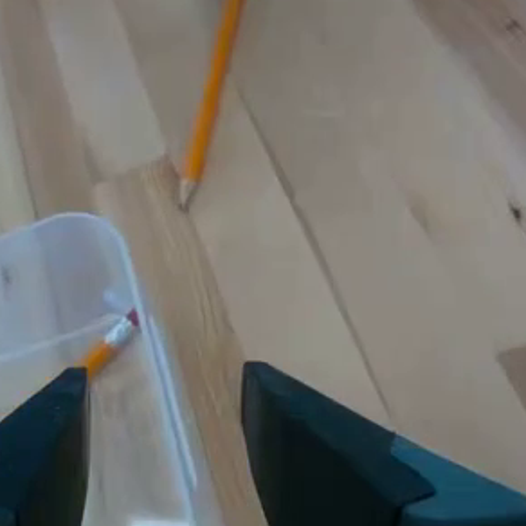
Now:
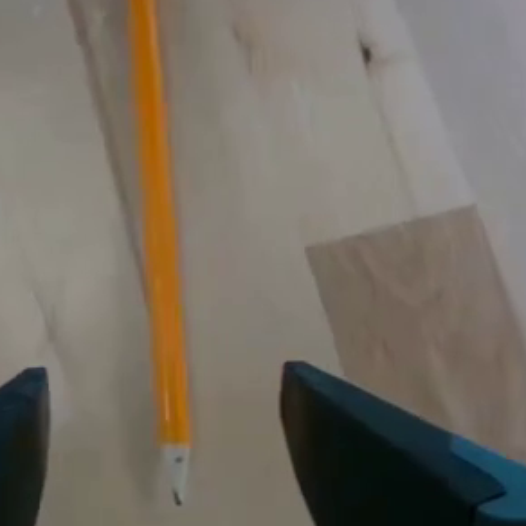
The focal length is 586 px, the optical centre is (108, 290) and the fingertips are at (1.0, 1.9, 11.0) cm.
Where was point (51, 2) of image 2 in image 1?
[282, 214]
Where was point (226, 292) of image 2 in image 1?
[439, 392]
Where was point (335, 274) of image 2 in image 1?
[524, 372]
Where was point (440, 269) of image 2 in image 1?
out of view
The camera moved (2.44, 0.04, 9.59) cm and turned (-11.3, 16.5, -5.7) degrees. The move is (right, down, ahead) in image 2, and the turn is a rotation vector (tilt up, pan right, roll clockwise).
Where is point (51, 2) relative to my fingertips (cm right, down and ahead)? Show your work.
Match in image 1: (282, 214)
Lens distortion: small
With the camera's turn undone = (282, 214) rotated by (11.3, -16.5, 5.7) degrees = (124, 107)
Disparity in y = 107 - 2 = 105 px
Pixels from centre = 107 - 290 = -183 px
Depth = (focal length · move down - pixels from centre · move ahead) / disparity = (586 · 0.04 - (-183) · 9.59) / 105 = (23.44 - (-1754.97)) / 105 = 1778.41 / 105 = 16.9 cm
Right of the camera = (x - centre x) · depth / focal length = (51 - 108) · 16.9 / 586 = -1.6 cm
Down from the camera = (y - centre y) · depth / focal length = (2 - 290) · 16.9 / 586 = -8.3 cm
From the fingertips = (right, down, depth) - fingertips = (-1.6, -8.3, 16.9) - (1.0, 1.9, 11.0) = (-2.6, -10.2, 5.9) cm
Would the fingertips close on that exact spot? no
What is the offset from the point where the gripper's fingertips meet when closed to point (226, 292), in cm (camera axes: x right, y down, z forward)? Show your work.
Match in image 1: (439, 392)
Lens distortion: small
With the camera's turn undone = (439, 392) rotated by (11.3, -16.5, 5.7) degrees = (234, 291)
Disparity in x = 234 - 226 = 8 px, too small to triangulate
Depth by eye ≈ 15.1 cm
Right of the camera = (x - centre x) · depth / focal length = (226 - 108) · 15.1 / 586 = 3.0 cm
Down from the camera = (y - centre y) · depth / focal length = (292 - 290) · 15.1 / 586 = 0.1 cm
From the fingertips = (right, down, depth) - fingertips = (3.0, 0.1, 15.1) - (1.0, 1.9, 11.0) = (2.0, -1.8, 4.1) cm
Would the fingertips close on that exact spot? no
